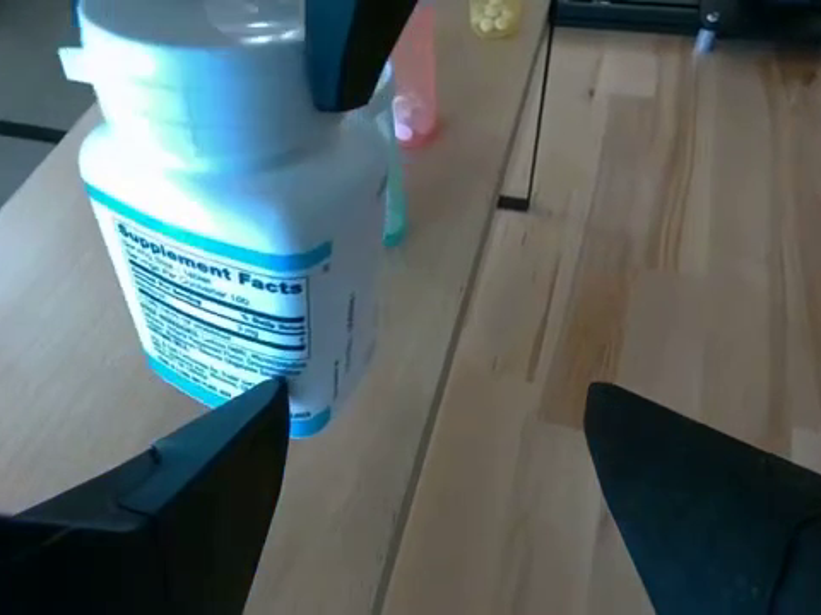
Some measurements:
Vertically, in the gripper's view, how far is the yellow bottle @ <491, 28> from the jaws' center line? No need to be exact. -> 91 mm up
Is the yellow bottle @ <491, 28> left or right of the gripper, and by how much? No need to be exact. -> 31 mm right
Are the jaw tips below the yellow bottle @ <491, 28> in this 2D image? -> yes
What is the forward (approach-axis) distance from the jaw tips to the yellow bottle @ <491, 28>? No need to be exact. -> 183 mm
